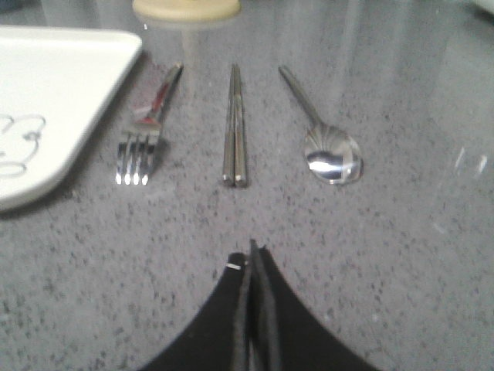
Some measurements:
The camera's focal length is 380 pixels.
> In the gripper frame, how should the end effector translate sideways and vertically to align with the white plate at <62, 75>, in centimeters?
left by 16 cm / up by 4 cm
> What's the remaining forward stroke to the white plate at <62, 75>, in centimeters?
24 cm
